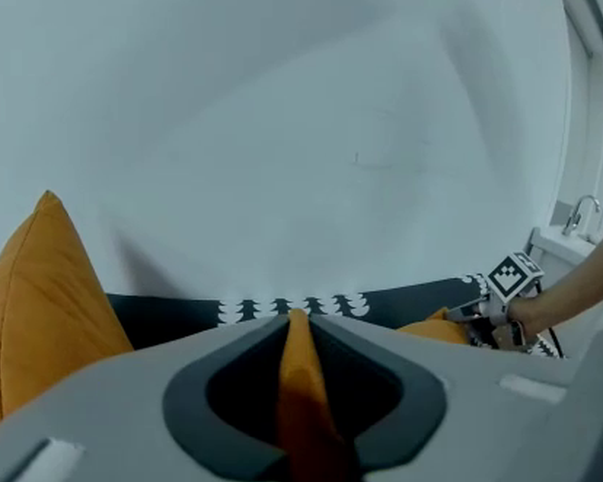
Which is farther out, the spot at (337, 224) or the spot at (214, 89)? spot at (337, 224)
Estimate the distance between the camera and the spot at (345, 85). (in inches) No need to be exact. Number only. 11
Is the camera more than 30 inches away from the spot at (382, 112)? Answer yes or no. no
